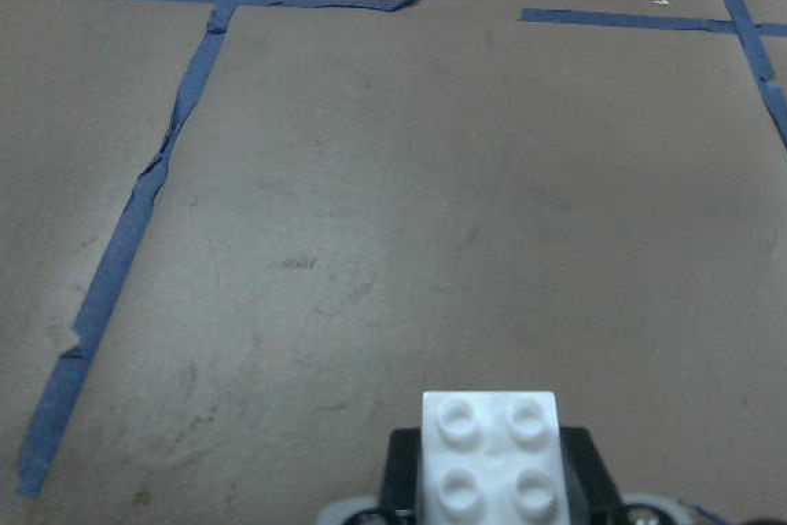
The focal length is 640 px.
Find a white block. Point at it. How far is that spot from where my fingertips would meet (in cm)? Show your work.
Where the fingertips would meet: at (489, 470), depth ≈ 16.0 cm
White block: at (492, 473), depth ≈ 13.8 cm
Ahead = object depth - fingertip depth = 13.8 - 16.0 = -2.2 cm
Right of the fingertips ≈ -0.1 cm
Down from the fingertips ≈ -0.8 cm
Distance = sqrt(ahead^2 + right^2 + down^2) = sqrt((-2.2)^2 + (-0.1)^2 + (-0.8)^2) = 2.3 cm
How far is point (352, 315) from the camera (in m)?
0.199
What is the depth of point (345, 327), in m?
0.196
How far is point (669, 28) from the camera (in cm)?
29.7
